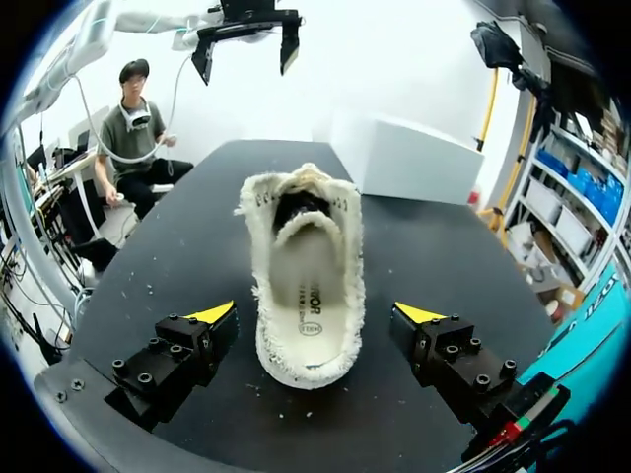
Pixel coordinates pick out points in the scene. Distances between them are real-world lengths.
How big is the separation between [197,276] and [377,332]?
186 millimetres

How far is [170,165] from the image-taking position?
105.4 cm

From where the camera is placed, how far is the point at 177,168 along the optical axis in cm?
107.7

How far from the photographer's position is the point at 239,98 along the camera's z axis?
1.190m

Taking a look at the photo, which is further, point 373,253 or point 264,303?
point 373,253

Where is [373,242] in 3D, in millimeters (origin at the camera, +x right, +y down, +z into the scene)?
(74, 11, 268)

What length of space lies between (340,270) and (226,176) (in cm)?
34.5

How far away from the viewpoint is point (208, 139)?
4.420 ft

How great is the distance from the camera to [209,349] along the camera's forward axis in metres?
0.070

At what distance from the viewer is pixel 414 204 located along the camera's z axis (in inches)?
14.90

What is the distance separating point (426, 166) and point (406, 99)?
4.518 ft

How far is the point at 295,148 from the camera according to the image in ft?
1.938

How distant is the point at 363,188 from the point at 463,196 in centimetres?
26.1

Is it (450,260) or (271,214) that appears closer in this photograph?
(271,214)

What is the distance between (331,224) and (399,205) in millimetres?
256

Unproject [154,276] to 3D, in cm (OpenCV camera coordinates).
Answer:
(-18.4, 4.7, 18.0)

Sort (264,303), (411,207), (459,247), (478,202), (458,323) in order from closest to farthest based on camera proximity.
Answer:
(458,323)
(264,303)
(459,247)
(411,207)
(478,202)

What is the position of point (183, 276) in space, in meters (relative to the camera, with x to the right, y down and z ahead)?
(-0.143, 0.045, 0.188)

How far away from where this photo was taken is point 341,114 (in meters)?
0.526

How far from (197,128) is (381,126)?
1555 millimetres

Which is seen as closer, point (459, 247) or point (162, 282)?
point (162, 282)

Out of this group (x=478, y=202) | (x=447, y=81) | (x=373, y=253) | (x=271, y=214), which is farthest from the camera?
(x=478, y=202)

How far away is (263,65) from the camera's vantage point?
105.8cm
